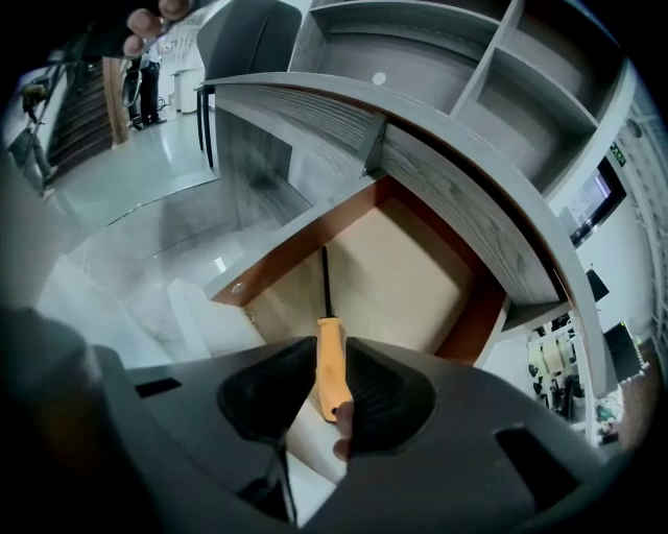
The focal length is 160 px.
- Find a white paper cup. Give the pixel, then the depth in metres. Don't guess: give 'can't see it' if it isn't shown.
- can't see it
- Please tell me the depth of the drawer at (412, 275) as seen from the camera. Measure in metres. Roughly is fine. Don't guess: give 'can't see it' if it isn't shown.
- I'd estimate 0.17m.
